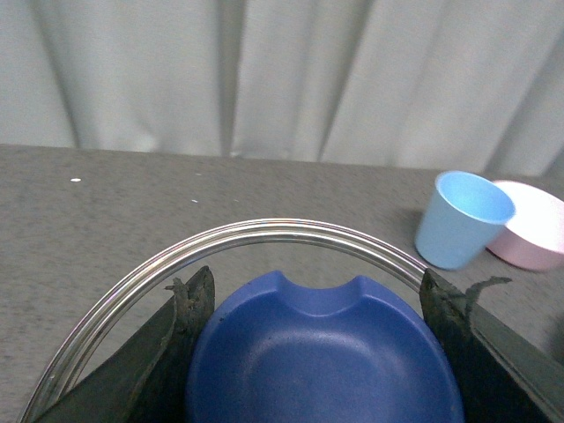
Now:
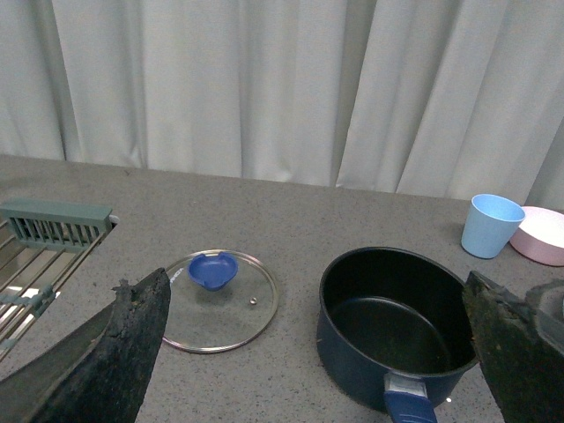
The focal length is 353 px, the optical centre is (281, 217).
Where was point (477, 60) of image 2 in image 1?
out of view
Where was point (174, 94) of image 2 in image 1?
out of view
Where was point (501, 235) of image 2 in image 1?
[479, 240]
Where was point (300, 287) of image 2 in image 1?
hidden
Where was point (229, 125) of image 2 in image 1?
[23, 55]
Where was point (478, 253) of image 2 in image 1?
[440, 261]
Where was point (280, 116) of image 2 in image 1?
[119, 40]
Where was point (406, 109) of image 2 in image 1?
[333, 29]
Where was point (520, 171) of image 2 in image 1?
[486, 126]
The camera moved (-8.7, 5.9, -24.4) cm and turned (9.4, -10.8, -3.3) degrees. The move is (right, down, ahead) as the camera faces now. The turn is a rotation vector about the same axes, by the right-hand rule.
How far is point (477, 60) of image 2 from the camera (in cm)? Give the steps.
Same point in image 1: out of view, so can't triangulate
Depth by eye ≈ 56.7 cm
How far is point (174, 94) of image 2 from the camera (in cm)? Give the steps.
Same point in image 1: out of view, so can't triangulate
Depth by eye ≈ 66.0 cm
